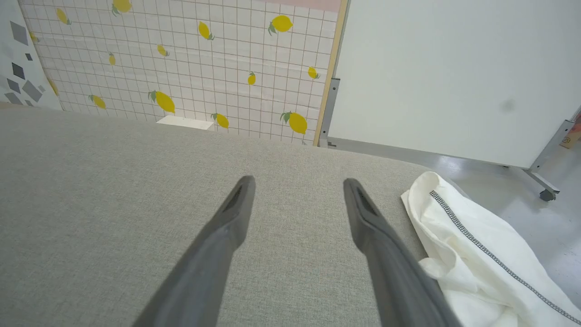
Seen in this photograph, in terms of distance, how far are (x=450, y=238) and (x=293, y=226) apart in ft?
0.571

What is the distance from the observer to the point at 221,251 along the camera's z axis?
0.068m

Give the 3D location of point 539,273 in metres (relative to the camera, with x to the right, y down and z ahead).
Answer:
(0.278, 0.123, 0.234)

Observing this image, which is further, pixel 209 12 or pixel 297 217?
pixel 209 12

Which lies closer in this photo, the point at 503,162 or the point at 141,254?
the point at 141,254

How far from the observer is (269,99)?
923 millimetres

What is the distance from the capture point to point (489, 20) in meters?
0.820

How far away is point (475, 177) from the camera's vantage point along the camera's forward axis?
116.1cm

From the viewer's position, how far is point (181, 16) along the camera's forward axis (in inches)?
31.11

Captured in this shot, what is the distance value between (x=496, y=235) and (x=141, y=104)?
1.245 metres

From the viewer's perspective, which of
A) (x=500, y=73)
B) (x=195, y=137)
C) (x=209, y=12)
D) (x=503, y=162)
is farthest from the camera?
(x=503, y=162)

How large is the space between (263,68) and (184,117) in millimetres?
440

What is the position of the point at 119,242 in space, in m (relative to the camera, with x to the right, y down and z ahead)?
(-0.181, 0.084, 0.233)

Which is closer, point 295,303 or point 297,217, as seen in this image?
point 295,303

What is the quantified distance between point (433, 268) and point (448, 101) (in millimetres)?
1033

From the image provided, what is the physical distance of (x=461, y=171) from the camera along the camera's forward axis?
1194mm

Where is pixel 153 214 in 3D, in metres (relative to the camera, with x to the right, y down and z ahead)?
(-0.165, 0.061, 0.267)

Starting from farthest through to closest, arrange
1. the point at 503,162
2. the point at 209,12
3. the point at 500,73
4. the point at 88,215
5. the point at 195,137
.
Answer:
the point at 503,162 > the point at 500,73 > the point at 209,12 > the point at 195,137 > the point at 88,215

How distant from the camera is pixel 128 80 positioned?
3.119 feet

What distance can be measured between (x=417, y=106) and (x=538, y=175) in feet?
2.427

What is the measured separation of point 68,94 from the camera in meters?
1.026

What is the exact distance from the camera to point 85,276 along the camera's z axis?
203mm

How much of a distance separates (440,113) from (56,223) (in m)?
1.284
